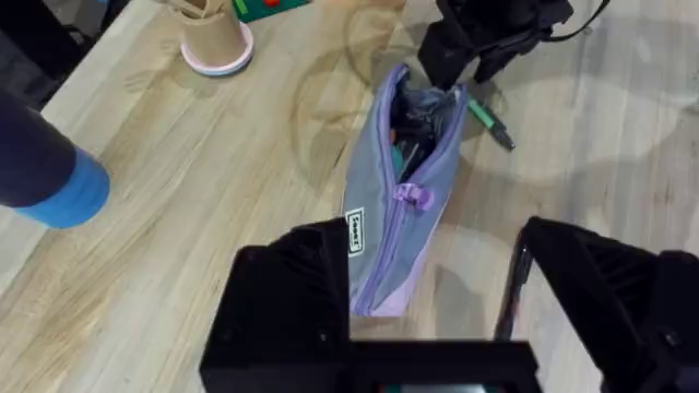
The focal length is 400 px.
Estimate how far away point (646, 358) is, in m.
0.10
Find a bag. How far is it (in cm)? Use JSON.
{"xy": [418, 142], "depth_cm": 39.0}
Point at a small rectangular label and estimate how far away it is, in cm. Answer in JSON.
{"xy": [355, 214], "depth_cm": 33.7}
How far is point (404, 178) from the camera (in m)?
0.37
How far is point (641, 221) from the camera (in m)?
0.40
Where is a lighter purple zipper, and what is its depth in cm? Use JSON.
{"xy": [399, 195], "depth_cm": 29.9}
